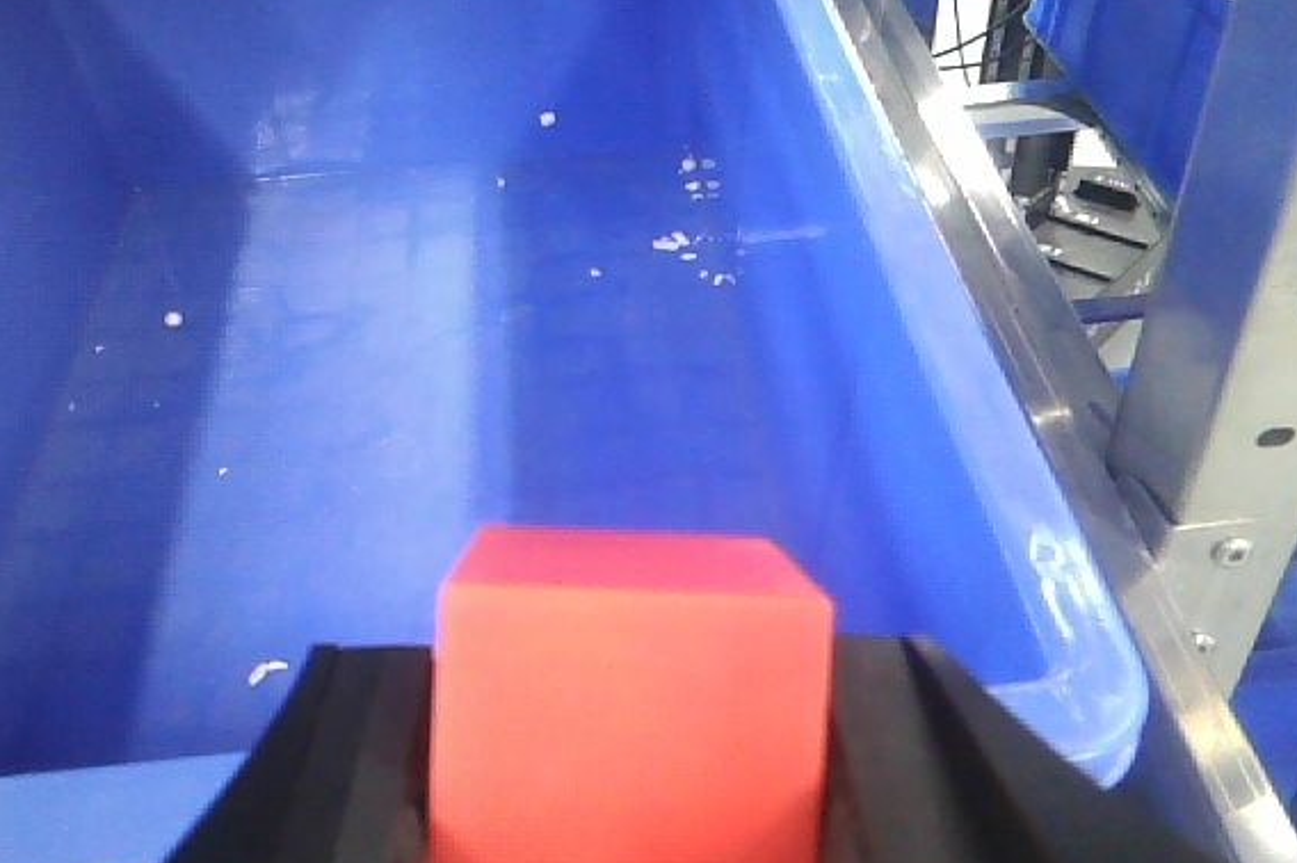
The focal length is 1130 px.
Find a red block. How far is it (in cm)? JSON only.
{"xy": [633, 679], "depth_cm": 9.4}
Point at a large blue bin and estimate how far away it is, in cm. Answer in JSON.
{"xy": [329, 238], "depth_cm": 58.5}
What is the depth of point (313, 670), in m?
0.104
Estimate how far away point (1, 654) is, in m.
0.416
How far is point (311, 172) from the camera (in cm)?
62.1
